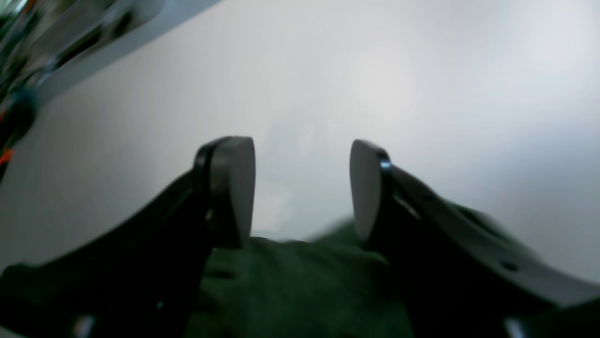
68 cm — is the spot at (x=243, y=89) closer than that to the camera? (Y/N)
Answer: Y
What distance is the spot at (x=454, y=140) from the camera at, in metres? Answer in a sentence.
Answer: The spot at (x=454, y=140) lies at roughly 0.213 m from the camera.
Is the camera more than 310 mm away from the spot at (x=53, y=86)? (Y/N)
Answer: Y
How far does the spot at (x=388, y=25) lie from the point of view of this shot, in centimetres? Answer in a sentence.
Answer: The camera is separated from the spot at (x=388, y=25) by 28.3 cm.
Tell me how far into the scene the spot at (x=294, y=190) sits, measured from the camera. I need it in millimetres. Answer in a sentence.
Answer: Along the camera's viewing axis, the spot at (x=294, y=190) is 254 mm out.
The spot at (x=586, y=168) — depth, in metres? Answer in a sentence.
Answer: The camera is separated from the spot at (x=586, y=168) by 0.173 m.
